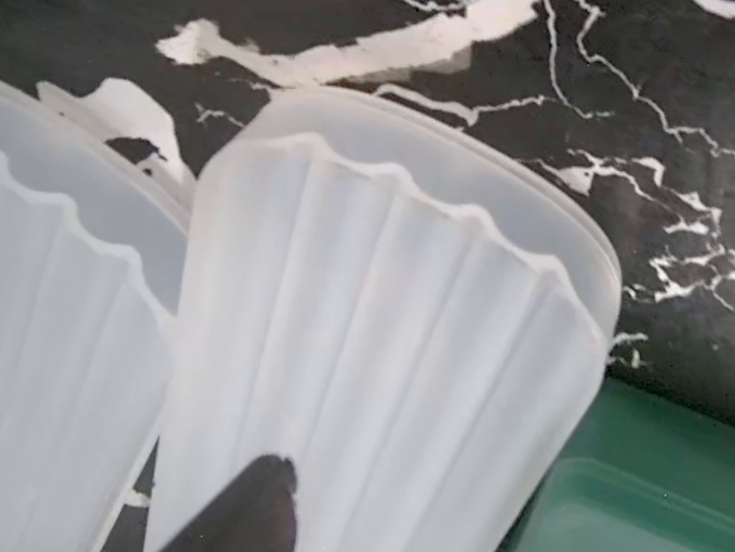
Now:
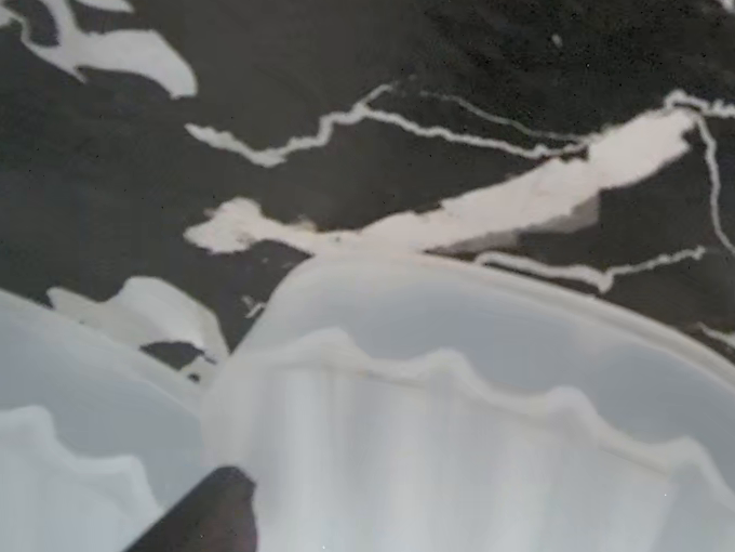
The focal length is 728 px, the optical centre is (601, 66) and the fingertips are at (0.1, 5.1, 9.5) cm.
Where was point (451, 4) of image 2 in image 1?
out of view
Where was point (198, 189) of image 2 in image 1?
[172, 9]
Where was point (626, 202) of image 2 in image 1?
[490, 54]
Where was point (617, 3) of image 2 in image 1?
out of view
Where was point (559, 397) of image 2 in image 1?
[469, 208]
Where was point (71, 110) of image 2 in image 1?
out of view
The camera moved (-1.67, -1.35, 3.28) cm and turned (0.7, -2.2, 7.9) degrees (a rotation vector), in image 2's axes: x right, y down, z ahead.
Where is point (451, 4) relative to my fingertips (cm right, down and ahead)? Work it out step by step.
Match in image 1: out of view, so can't triangulate
Depth ≈ 8.0 cm
Right of the camera = (x - centre x) · depth / focal length = (451 - 601) · 8.0 / 728 = -1.6 cm
Down from the camera = (y - centre y) · depth / focal length = (4 - 66) · 8.0 / 728 = -0.7 cm
Offset = (right, down, depth) - fingertips = (-1.6, -0.7, 8.0) - (0.1, 5.1, 9.5) = (-1.7, -5.8, -1.5) cm
Between the fingers? no
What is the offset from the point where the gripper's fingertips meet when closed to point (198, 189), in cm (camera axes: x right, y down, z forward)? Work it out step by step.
Match in image 1: (172, 9)
Lens distortion: small, but non-square pixels can throw off triangulation
Depth ≈ 10.0 cm
Right of the camera = (x - centre x) · depth / focal length = (198 - 601) · 10.0 / 728 = -5.5 cm
Down from the camera = (y - centre y) · depth / focal length = (189 - 66) · 10.0 / 728 = 1.7 cm
Offset = (right, down, depth) - fingertips = (-5.5, 1.7, 10.0) - (0.1, 5.1, 9.5) = (-5.6, -3.4, 0.5) cm
Between the fingers? no
